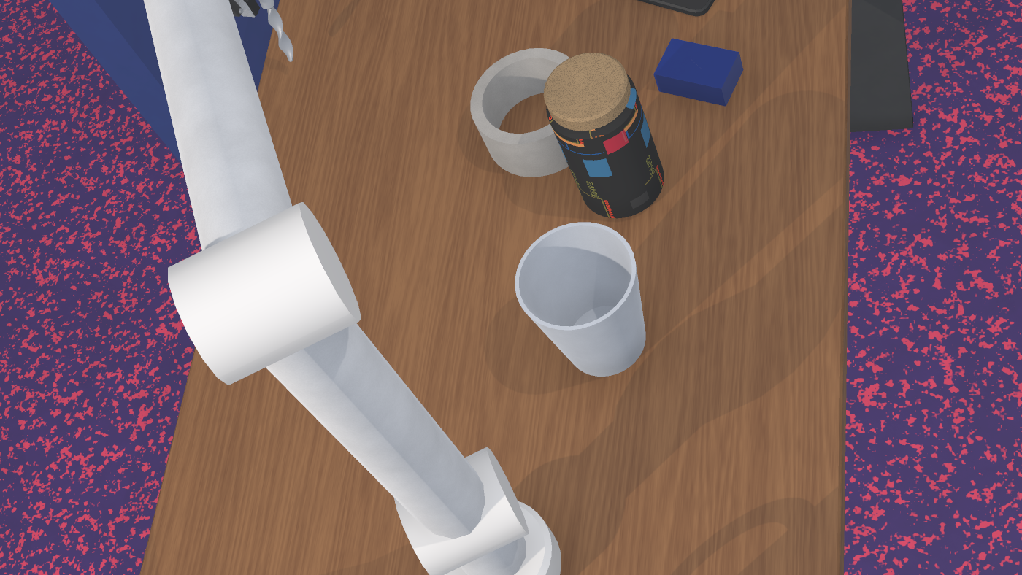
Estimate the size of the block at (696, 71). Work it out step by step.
Actual size ≈ 6.5 cm
Endpoints: (659, 63), (737, 80)
Size in the image = √((737 - 659)² + (80 - 63)²) = 80 px
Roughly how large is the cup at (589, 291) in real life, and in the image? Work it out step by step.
Actual size ≈ 11.5 cm
Endpoints: (539, 238), (642, 348)
Size in the image = √((642 - 539)² + (348 - 238)²) = 151 px
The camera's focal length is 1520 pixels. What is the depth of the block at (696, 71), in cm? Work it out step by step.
Distance = focal length × actual size / size in the image = 1520 × 6.5 / 80 = 123.5 cm
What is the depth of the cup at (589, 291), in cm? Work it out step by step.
Distance = focal length × actual size / size in the image = 1520 × 11.5 / 151 = 115.8 cm
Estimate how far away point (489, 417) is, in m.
1.16
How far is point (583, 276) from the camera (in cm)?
114.5
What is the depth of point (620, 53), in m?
1.30
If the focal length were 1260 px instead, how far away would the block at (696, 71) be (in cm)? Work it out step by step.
Distance = focal length × actual size / size in the image = 1260 × 6.5 / 80 = 102.4 cm
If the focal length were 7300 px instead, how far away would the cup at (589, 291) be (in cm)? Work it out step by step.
Distance = focal length × actual size / size in the image = 7300 × 11.5 / 151 = 556.0 cm
